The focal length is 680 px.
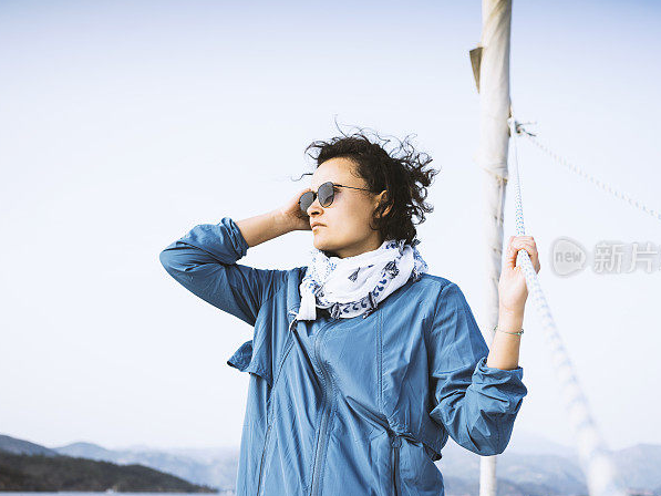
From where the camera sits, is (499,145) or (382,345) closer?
(382,345)

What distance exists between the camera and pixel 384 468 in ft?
4.97

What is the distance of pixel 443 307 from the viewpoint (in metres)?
1.69

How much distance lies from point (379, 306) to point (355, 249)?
0.78 ft

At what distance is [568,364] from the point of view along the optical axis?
3.42 ft

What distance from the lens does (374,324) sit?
171 cm

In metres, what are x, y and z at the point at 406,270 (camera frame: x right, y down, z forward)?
(0.20, 0.06, 1.81)

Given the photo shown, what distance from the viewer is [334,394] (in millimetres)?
1671

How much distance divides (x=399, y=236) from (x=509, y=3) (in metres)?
2.80

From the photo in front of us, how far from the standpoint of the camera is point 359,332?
5.60 feet

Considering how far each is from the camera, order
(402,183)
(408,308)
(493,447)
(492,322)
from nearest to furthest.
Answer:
(493,447), (408,308), (402,183), (492,322)

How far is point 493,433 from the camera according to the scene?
143 cm

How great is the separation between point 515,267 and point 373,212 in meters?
0.53

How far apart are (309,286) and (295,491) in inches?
21.1

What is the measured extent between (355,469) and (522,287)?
554mm

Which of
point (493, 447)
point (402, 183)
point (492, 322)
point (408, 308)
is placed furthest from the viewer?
point (492, 322)

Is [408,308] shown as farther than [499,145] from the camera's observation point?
No

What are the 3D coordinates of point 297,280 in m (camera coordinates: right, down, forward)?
(-0.10, 0.10, 2.00)

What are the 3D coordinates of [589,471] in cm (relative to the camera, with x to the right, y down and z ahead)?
(33, 28, 84)

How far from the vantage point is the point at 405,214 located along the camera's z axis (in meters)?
2.02

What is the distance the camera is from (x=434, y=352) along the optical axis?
1.66 m

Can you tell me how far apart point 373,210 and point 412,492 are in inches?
31.1

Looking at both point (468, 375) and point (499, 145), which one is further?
point (499, 145)
